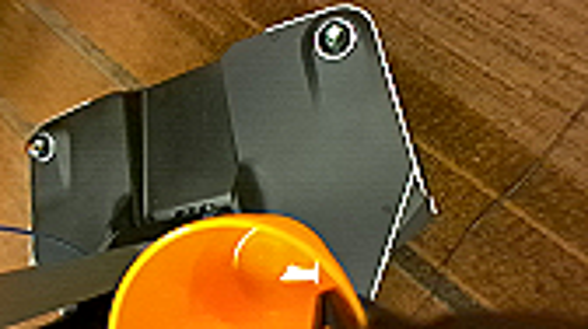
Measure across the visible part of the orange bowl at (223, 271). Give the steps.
Real size ≈ 7.5 cm
Edge pixels: (127, 271), (341, 271)
Size in the image = 341 − 127 = 214 px
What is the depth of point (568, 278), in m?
0.561
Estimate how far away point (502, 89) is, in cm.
59.9
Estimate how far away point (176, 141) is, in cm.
52.4
